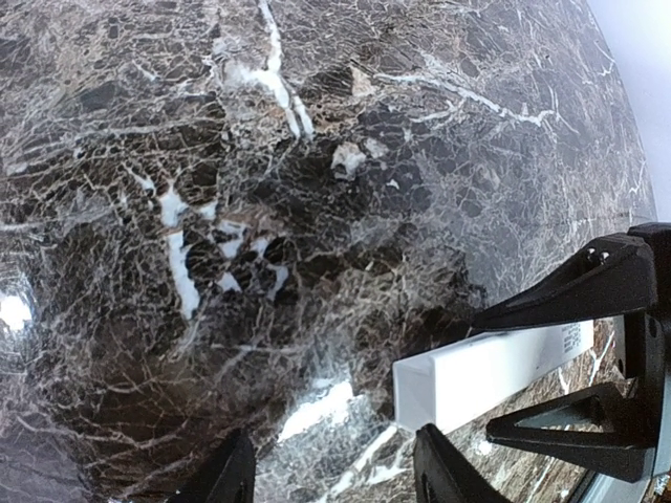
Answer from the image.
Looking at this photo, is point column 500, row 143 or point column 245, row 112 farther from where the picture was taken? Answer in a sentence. It would be point column 500, row 143.
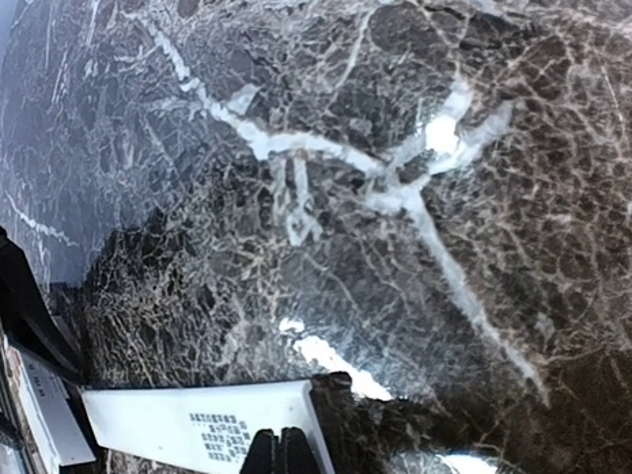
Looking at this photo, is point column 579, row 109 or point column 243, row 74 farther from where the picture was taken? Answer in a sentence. It would be point column 243, row 74.
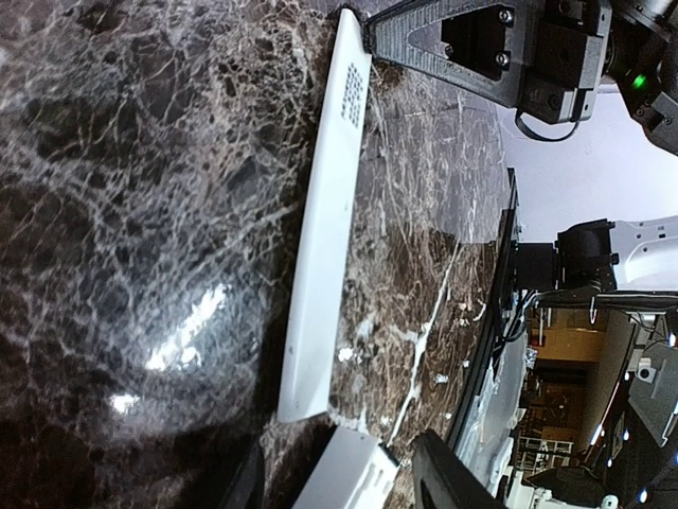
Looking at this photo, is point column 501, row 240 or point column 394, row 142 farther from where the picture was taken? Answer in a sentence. It would be point column 501, row 240.
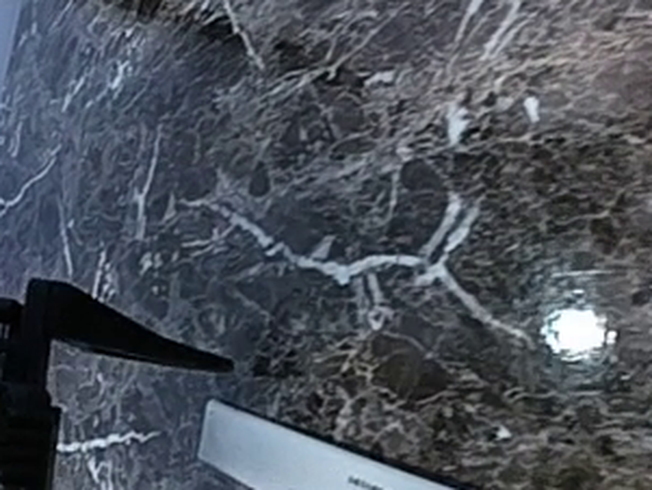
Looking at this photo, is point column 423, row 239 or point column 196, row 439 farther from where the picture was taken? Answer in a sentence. It would be point column 196, row 439.
